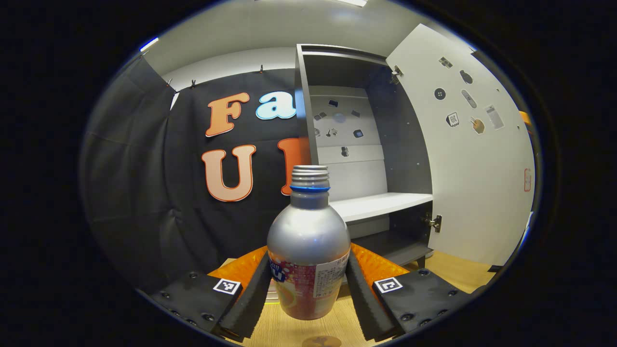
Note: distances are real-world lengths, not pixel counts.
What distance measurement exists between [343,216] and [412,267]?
45.4cm

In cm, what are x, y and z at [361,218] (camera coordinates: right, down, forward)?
(11.5, 10.4, 30.3)

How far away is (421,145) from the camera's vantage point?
0.374m

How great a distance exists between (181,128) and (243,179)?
0.589m

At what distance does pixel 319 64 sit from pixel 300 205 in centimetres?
59.9

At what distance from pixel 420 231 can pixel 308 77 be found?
31.79 inches

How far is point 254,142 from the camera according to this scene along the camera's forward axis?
2.334 feet

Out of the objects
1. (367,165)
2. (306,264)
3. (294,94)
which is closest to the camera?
(306,264)

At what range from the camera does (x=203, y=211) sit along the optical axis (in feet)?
2.253

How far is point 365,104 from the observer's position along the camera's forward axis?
636 millimetres

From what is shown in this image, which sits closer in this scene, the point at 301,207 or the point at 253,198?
the point at 301,207

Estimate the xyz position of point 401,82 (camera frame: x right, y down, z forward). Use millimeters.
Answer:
(329, -371, 368)

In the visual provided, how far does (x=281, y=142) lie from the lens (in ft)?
2.299

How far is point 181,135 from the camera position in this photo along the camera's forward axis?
2.174ft

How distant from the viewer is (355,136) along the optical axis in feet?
2.004

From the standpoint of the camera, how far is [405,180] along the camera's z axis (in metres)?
0.484

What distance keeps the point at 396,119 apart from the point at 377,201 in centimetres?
35.5

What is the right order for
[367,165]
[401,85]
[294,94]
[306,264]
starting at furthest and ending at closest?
[294,94], [367,165], [401,85], [306,264]

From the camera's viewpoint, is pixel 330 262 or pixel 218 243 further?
pixel 218 243

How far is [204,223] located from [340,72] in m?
1.095

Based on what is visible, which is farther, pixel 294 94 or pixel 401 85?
pixel 294 94

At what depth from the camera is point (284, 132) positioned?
729mm

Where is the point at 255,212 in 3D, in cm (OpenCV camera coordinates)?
(-25.2, 20.6, 69.1)
